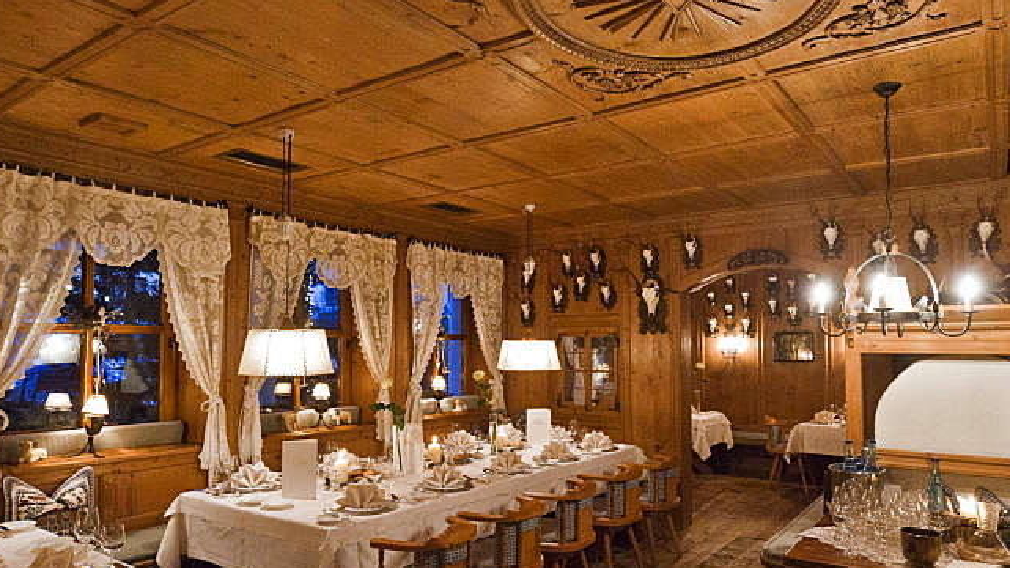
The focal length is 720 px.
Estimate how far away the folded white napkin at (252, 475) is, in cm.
426.6
